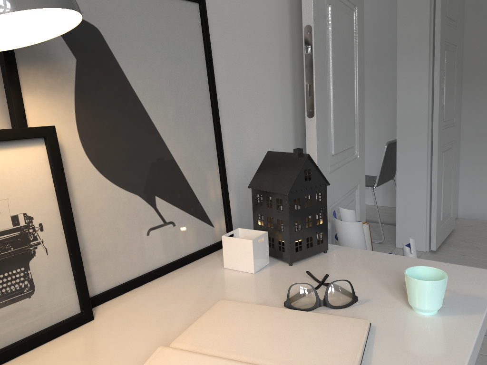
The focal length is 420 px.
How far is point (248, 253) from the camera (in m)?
0.891
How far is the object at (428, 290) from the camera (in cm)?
69.2
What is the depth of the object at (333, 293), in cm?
74.7
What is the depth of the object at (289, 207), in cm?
97.3
